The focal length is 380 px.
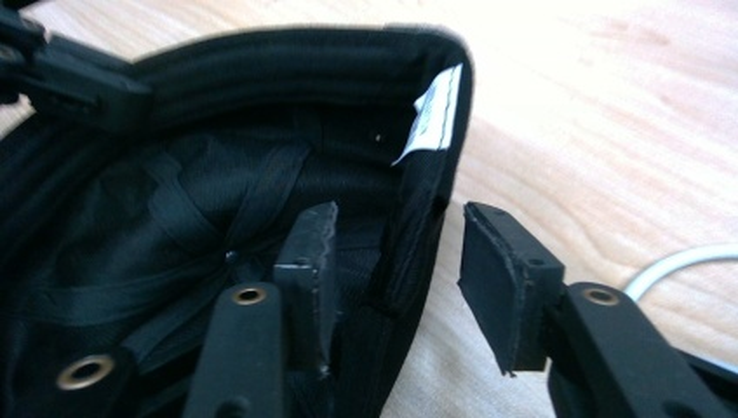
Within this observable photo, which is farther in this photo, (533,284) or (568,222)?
(568,222)

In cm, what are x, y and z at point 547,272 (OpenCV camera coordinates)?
(3.3, 1.2, 7.0)

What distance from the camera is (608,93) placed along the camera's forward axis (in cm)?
20.8

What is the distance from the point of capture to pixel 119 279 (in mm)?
136

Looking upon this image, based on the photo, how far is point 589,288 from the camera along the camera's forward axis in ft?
0.227

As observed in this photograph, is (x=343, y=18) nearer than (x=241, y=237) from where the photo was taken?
No

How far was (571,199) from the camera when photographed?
173mm

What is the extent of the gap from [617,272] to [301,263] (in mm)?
142

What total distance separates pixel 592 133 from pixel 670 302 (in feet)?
0.294

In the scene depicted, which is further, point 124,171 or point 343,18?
point 343,18

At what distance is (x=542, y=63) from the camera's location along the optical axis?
8.92 inches

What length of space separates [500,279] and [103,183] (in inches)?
6.68

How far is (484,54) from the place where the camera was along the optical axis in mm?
235

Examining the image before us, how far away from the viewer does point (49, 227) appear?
0.154 meters

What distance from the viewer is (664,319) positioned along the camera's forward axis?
14.0 cm

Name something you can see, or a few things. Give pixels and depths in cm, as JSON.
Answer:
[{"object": "white label", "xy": [436, 112], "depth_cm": 10.0}]

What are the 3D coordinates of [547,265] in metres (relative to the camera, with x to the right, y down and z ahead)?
(0.034, 0.011, 0.071)

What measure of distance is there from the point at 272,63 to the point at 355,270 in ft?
0.275
